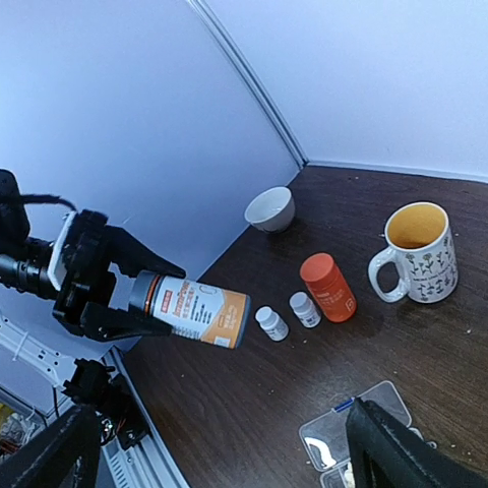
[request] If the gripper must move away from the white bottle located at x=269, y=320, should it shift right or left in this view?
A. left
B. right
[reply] A. left
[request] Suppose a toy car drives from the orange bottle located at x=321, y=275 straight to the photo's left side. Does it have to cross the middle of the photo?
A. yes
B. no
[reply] A. yes
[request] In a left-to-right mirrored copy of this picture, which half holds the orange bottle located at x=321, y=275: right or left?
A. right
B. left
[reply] B. left
